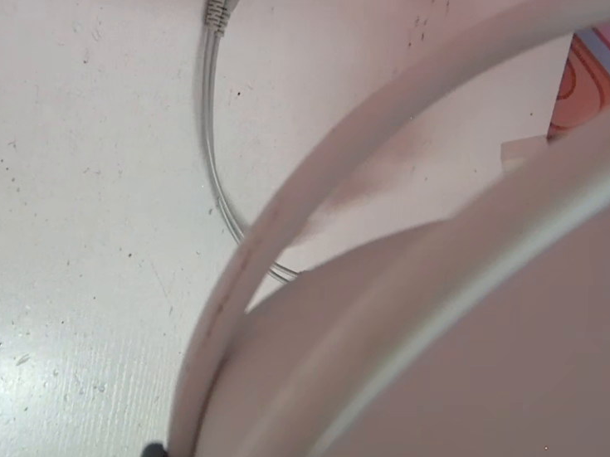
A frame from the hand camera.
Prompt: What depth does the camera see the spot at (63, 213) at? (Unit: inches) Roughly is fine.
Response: 9 inches

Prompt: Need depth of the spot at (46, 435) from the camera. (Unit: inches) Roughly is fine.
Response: 10 inches

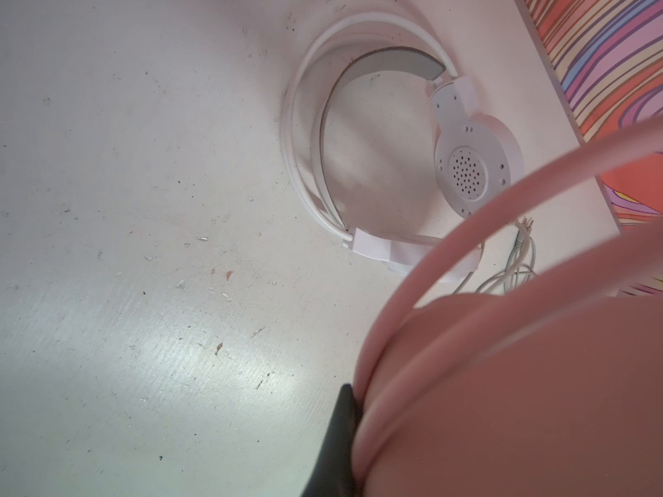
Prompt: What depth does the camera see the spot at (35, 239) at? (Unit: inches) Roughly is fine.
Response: 8 inches

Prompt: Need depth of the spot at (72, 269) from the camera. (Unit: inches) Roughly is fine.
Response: 8 inches

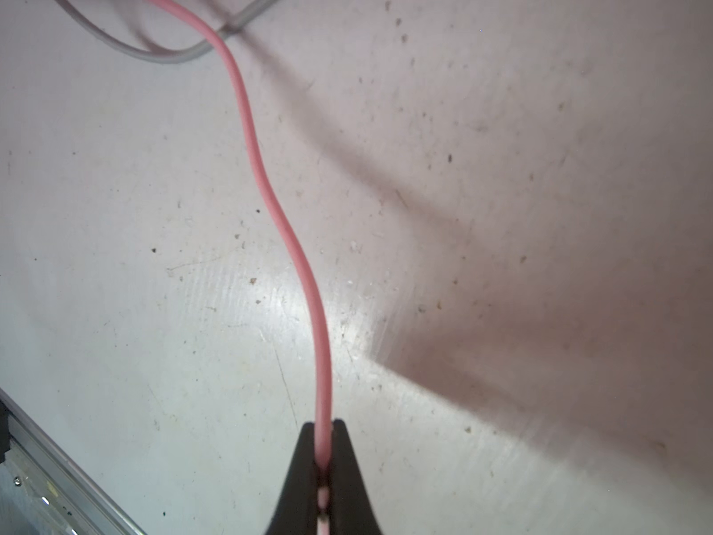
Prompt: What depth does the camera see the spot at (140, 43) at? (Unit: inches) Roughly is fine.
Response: 5 inches

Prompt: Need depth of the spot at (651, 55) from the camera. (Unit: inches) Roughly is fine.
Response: 3 inches

